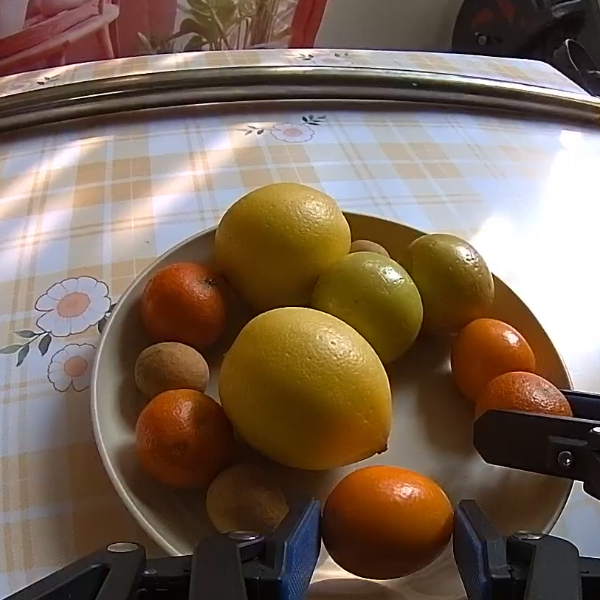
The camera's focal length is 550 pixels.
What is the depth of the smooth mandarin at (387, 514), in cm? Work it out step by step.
Actual size ≈ 3.0 cm
Edge pixels: (387, 466), (387, 579)
Size in pixels = 579 − 466 = 113 px
Distance from the camera = focal length × actual size / size in pixels = 550 × 3.0 / 113 = 14.6 cm
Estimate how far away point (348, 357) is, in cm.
17.8
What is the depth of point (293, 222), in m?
0.218
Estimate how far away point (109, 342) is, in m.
0.195
